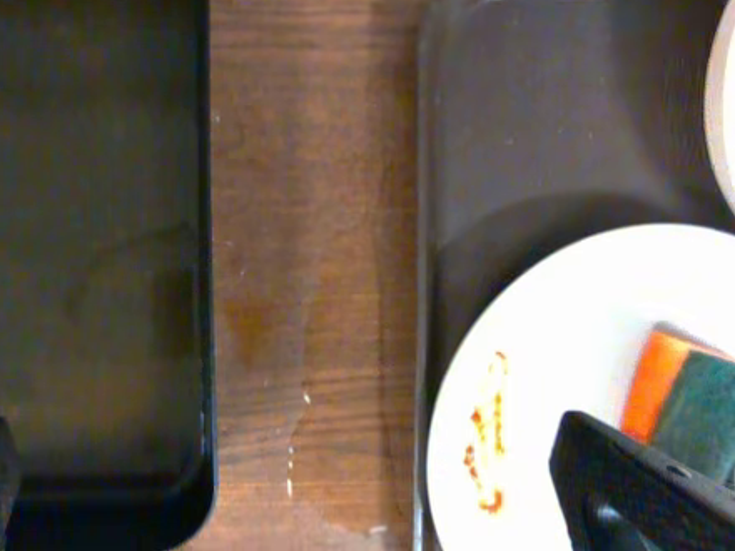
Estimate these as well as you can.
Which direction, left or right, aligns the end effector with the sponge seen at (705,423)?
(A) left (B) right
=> B
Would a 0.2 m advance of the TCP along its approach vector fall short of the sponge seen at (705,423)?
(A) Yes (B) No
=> B
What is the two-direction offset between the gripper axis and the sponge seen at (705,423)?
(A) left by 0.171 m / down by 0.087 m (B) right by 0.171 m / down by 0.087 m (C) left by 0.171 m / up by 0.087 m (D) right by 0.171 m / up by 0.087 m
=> B
